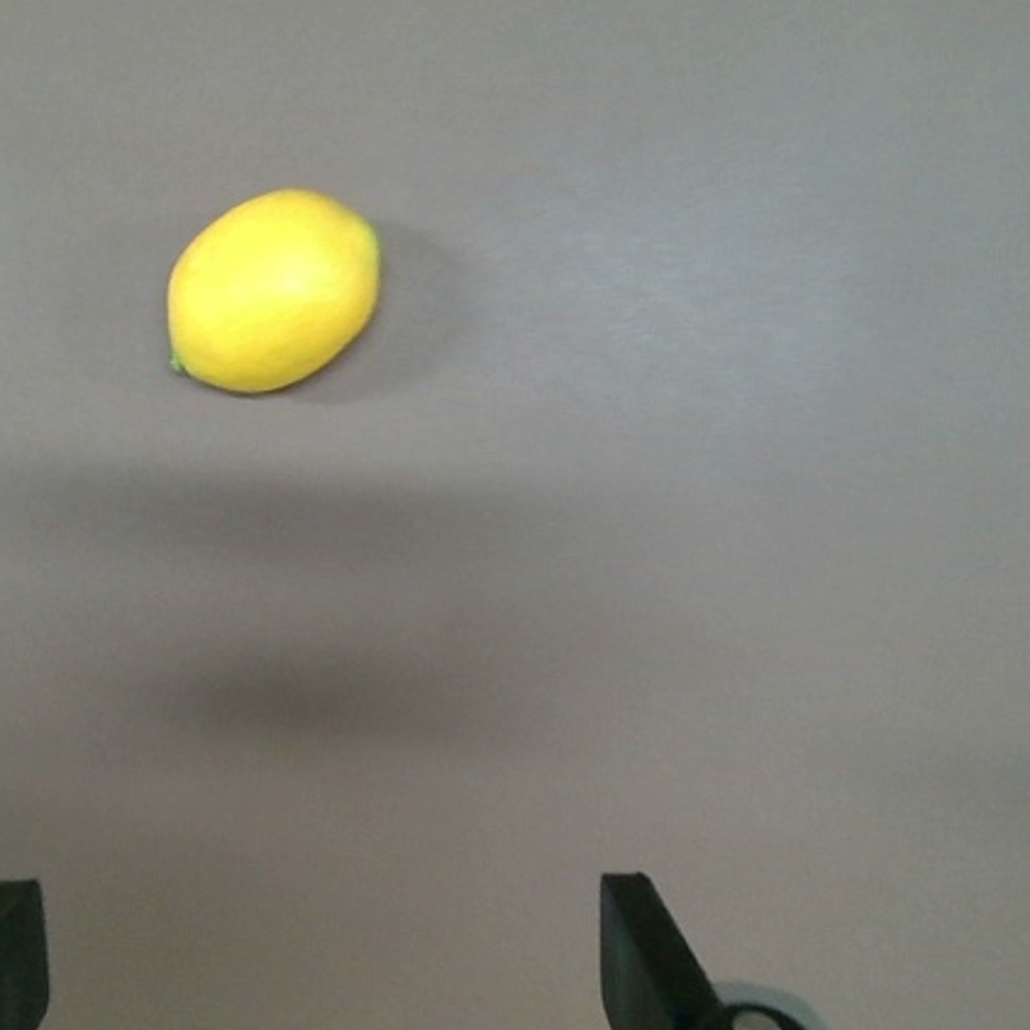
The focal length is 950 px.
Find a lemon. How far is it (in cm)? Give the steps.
Position in the image: (274, 289)
Opposite edges: (169, 290), (377, 290)
Apparent size = 377 - 169 = 208 px
True size: about 7.1 cm
Distance = focal length * true size / apparent size = 950 * 7.1 / 208 = 32.4 cm
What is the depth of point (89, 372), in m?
0.37
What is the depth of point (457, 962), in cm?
37.7
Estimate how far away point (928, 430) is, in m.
0.33
